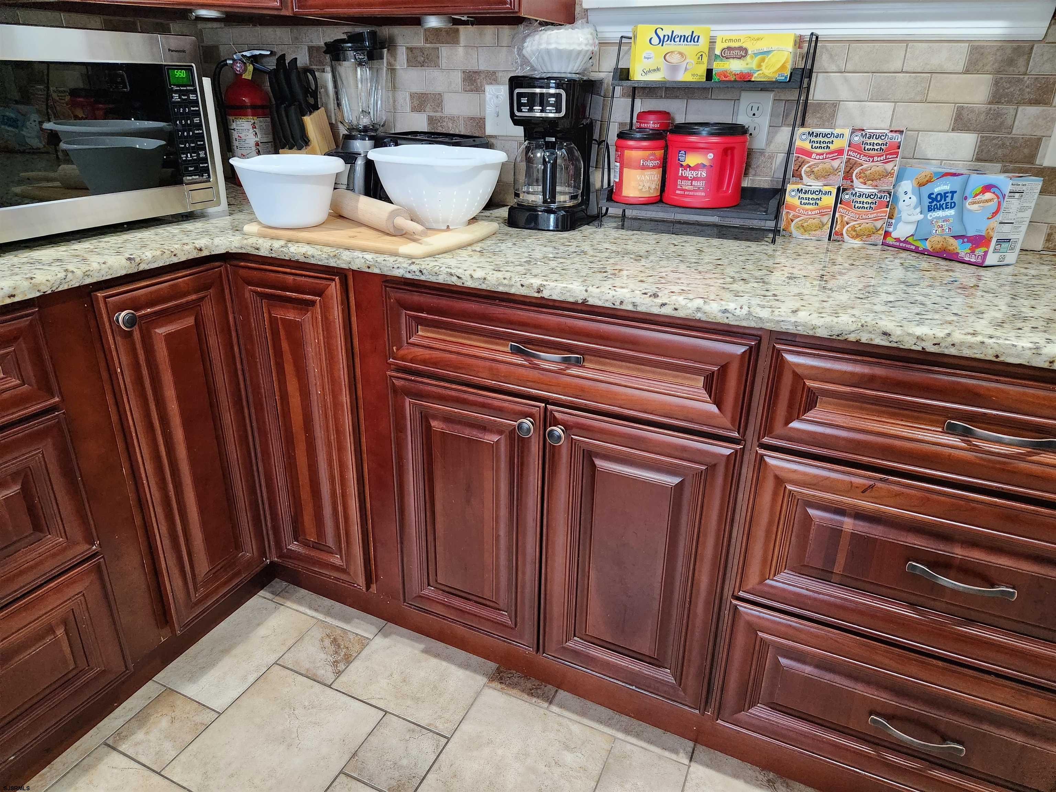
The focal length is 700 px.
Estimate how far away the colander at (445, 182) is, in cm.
141.3
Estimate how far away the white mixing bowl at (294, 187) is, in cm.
137.6
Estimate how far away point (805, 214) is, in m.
1.42
